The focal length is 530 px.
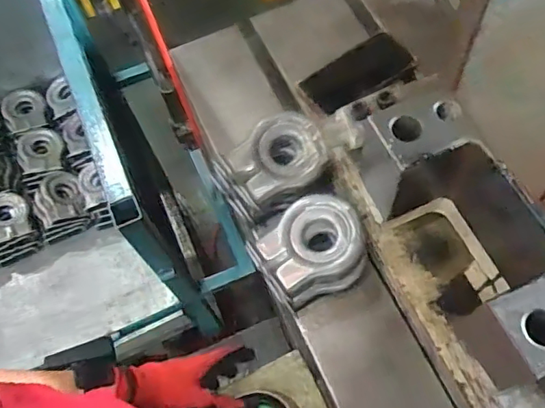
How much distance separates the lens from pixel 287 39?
30.96 inches

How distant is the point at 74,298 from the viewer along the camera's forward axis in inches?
41.46

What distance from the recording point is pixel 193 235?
67.44 inches

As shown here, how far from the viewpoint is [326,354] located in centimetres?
59.9

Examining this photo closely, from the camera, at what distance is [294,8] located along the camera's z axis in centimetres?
80.2

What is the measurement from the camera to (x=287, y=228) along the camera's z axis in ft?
1.970

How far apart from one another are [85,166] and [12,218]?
0.173 metres

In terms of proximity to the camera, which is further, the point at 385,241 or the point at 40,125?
the point at 40,125

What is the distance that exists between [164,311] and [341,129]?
0.642 metres

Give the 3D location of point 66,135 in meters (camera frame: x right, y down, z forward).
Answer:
(-0.432, -0.143, 1.112)

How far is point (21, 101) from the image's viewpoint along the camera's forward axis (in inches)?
45.16

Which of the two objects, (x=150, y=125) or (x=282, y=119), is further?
(x=150, y=125)

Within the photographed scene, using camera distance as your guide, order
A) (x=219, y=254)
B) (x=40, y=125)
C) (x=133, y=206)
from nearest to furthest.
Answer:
(x=133, y=206)
(x=40, y=125)
(x=219, y=254)

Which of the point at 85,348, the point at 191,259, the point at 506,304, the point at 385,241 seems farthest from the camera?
the point at 191,259

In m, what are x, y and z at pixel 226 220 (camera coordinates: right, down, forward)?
(-0.098, 0.036, 1.143)

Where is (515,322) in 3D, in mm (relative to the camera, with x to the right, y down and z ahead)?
(171, 83, 372)

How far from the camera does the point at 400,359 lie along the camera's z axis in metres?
0.592

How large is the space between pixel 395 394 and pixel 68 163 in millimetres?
808

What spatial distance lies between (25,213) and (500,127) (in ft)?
3.250

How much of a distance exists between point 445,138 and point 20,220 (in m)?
0.895

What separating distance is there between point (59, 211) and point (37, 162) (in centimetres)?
12.7

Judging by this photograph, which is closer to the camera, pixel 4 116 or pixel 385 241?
pixel 385 241

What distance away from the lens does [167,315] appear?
1.036 meters
